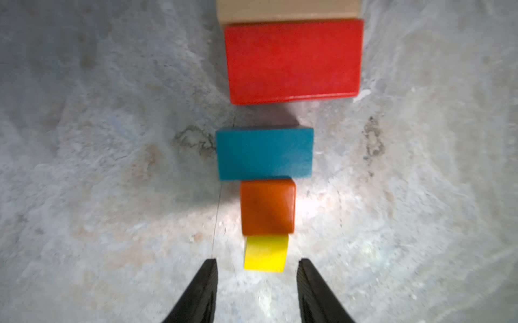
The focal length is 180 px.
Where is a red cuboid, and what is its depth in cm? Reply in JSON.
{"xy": [293, 59], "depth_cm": 7.8}
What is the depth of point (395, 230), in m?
0.135
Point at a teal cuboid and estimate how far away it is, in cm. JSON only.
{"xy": [265, 152], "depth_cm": 9.4}
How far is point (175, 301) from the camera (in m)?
0.147
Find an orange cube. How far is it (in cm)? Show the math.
Position in the image: (267, 206)
Opposite edges: (267, 179), (269, 235)
Size in the image = sqrt((269 - 267)**2 + (235 - 179)**2) = 56 px
Physical size ~ 3.0 cm
Distance from the camera = focal length * physical size / size in the image = 180 * 3.0 / 56 = 9.6 cm
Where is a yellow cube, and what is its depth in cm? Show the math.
Position in the image: (266, 253)
Opposite edges: (245, 251), (287, 254)
Size in the image = sqrt((287 - 245)**2 + (254 - 251)**2) = 42 px
Physical size ~ 2.5 cm
Distance from the camera = focal length * physical size / size in the image = 180 * 2.5 / 42 = 10.7 cm
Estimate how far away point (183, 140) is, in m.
0.113
